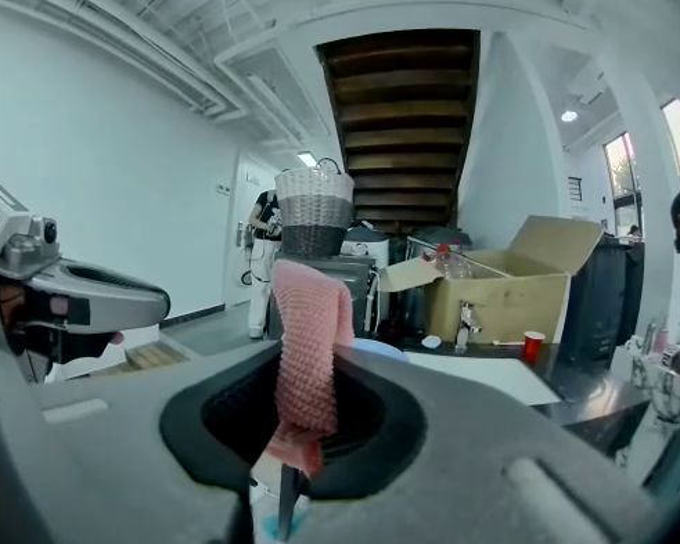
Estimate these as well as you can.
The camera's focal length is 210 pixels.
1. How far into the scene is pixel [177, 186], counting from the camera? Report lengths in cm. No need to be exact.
Around 150 cm
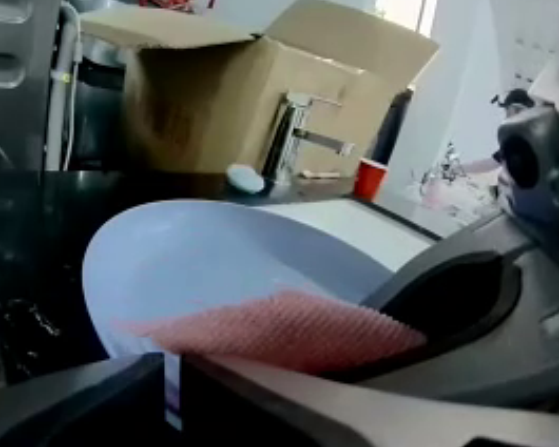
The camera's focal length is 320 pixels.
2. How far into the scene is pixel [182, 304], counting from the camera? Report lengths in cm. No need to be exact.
Around 20 cm
